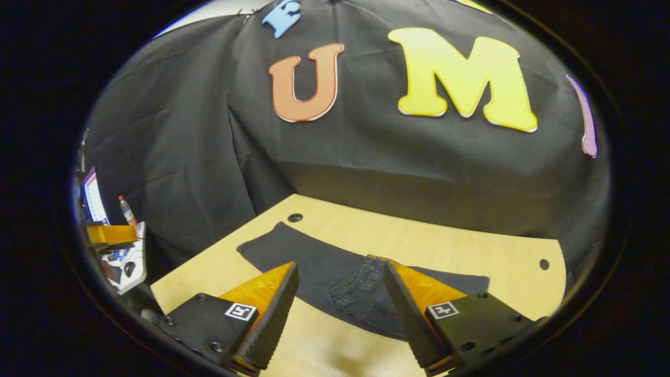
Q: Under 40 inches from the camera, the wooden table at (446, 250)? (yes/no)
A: yes
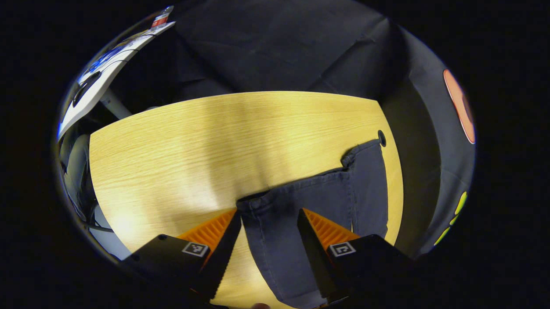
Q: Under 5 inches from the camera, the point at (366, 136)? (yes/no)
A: no
